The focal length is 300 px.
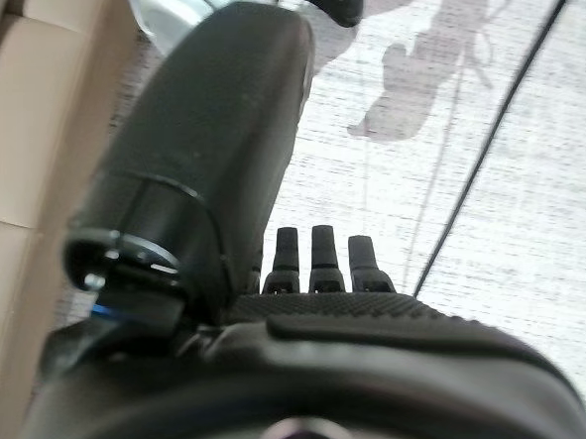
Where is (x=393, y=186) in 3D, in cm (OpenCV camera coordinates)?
(19.9, -6.6, 61.0)

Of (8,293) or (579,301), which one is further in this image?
(579,301)

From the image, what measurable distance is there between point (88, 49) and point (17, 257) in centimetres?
25.3

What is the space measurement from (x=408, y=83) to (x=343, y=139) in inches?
6.58

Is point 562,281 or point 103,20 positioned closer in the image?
point 103,20

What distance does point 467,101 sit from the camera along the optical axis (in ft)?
2.020

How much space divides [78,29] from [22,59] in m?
0.069

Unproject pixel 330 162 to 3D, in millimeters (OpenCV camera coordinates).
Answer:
(75, -116, 604)

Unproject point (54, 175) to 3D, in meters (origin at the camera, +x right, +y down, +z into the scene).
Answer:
(-0.275, -0.050, 0.331)

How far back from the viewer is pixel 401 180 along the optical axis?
24.03 inches

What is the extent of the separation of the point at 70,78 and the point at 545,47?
2.741 feet

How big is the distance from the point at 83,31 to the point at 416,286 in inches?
26.17

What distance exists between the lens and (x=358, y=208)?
608 mm

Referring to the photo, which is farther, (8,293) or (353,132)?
(353,132)

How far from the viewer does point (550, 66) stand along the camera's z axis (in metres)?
0.625

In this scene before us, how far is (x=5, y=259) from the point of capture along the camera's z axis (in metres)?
0.317

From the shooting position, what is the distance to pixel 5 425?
1.151 ft

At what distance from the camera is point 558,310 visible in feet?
2.061

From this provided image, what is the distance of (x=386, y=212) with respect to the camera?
24.03 inches

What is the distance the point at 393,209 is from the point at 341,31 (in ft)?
1.207

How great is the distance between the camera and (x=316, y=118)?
23.69 inches
